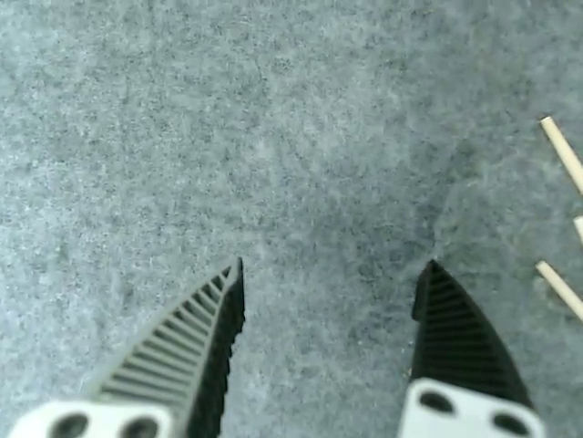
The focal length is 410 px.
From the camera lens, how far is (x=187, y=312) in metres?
0.103

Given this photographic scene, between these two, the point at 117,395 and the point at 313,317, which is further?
the point at 313,317

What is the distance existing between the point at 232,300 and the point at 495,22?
0.542 ft

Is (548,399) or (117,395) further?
(548,399)

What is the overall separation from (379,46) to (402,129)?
3.8 cm

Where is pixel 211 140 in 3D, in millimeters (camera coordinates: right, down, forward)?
(-35, -37, 184)

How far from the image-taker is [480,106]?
0.179m

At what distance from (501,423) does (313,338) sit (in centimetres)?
11.3

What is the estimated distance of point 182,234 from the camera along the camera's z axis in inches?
7.19

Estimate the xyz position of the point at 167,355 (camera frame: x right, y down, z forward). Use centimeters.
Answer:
(-2.7, 2.9, 9.0)

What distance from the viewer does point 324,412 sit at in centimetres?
18.0

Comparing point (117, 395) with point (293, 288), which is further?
point (293, 288)

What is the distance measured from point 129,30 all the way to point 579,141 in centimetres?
20.4

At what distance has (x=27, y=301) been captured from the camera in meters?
0.184

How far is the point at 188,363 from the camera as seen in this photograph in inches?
3.47

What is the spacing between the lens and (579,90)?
0.177 meters

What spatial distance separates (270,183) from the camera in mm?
183

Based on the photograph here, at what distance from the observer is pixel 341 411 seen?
0.180 meters

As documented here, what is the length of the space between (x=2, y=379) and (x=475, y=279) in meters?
0.214

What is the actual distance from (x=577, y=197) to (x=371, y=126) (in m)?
0.093

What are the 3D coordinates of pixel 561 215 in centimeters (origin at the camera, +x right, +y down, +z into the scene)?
(11.6, -0.3, 17.7)
